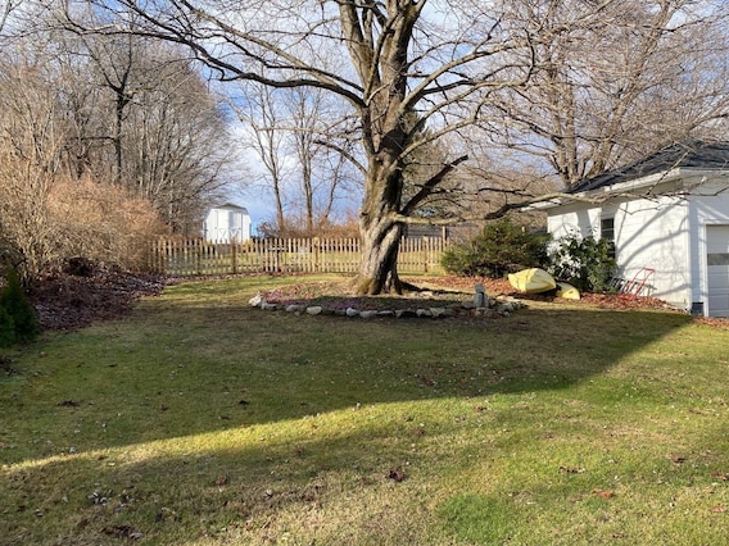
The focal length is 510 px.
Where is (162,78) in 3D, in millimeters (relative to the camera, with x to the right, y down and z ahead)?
(-3638, -3502, 9301)

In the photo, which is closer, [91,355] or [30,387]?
[30,387]

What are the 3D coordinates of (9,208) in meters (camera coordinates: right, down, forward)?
(-6.01, -1.10, 8.79)

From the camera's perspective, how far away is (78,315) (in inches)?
342

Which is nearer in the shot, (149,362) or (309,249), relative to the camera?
(149,362)

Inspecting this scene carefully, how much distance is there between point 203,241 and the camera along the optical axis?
1837 cm

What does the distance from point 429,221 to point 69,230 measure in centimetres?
783

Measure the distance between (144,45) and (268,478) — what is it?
35.4 feet

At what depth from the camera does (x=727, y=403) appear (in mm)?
4637

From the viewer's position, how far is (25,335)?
667 centimetres

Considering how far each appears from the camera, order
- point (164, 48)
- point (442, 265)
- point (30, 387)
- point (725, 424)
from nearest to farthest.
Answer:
point (725, 424) → point (30, 387) → point (164, 48) → point (442, 265)

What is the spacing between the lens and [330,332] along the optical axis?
7.65m

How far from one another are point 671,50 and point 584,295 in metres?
5.91

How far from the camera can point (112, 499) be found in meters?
2.88

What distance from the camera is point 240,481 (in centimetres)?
310

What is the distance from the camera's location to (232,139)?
34470 mm

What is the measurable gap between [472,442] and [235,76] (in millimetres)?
7082

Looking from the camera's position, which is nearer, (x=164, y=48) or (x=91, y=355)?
(x=91, y=355)

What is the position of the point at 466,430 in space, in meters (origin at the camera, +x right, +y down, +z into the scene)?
(0.79, 1.22, 3.91)

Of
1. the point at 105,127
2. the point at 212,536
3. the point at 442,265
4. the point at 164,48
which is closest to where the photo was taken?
the point at 212,536

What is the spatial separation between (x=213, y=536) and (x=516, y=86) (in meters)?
6.98

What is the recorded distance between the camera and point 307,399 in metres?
4.68

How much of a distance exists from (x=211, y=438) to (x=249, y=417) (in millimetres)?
484
